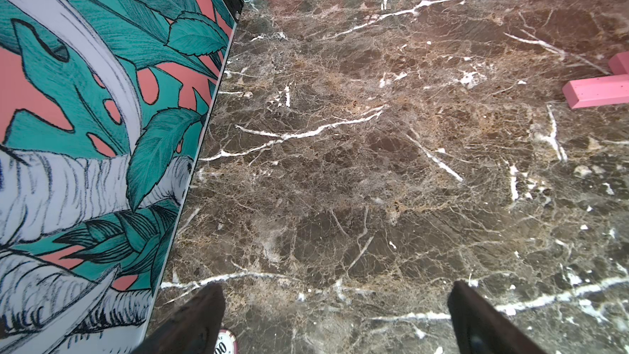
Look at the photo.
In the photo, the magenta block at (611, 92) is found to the right of the gripper.
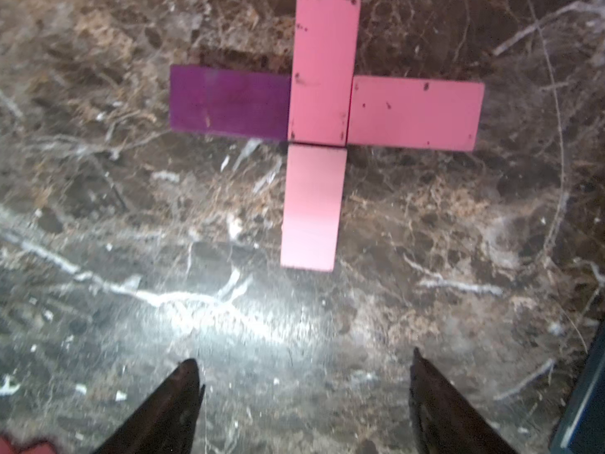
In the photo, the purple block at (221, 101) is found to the left of the gripper.
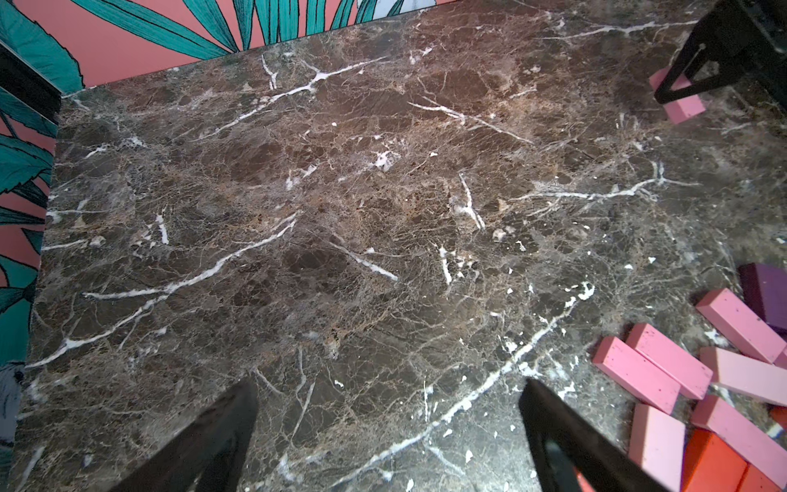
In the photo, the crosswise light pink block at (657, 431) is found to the right of the gripper.
